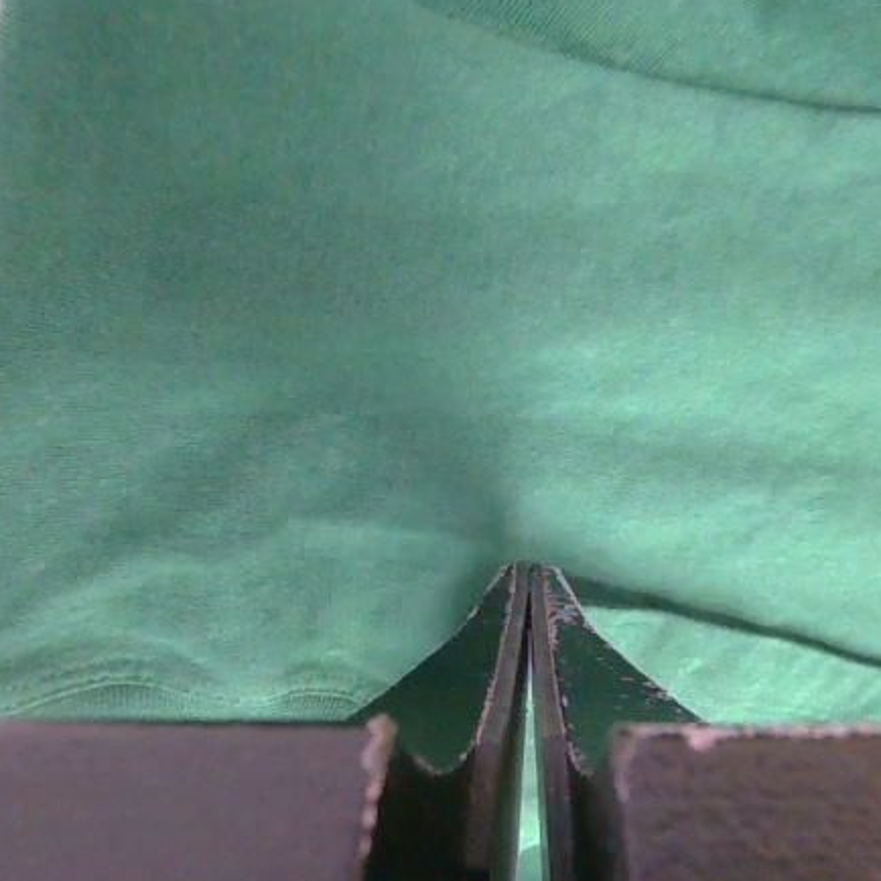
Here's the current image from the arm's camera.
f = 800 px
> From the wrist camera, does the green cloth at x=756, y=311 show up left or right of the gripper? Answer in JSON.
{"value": "right"}
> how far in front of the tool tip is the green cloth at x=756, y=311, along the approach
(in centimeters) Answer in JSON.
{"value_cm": 4}
